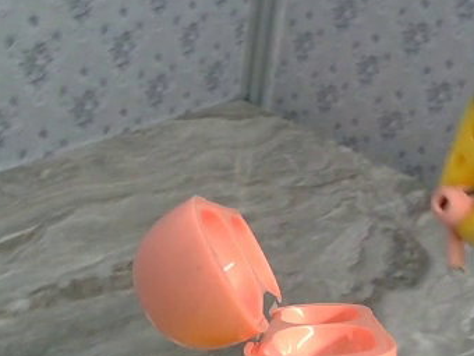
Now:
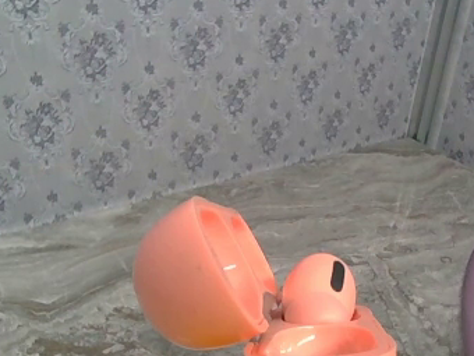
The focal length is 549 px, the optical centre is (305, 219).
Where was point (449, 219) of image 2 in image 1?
[286, 183]
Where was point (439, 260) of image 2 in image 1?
[279, 227]
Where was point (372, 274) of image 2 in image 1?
hidden
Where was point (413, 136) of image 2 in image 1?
[245, 97]
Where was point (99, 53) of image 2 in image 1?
out of view
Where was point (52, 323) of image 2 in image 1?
out of view
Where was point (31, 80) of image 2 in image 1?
out of view
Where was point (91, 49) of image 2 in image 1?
out of view
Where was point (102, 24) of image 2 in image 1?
out of view
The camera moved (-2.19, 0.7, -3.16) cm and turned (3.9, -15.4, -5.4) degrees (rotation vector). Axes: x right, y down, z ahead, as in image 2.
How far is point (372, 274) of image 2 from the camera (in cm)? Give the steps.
Match in image 1: hidden, so can't triangulate
Estimated depth: about 56.9 cm
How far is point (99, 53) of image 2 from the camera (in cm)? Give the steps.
Match in image 1: out of view, so can't triangulate
Estimated depth: about 54.4 cm
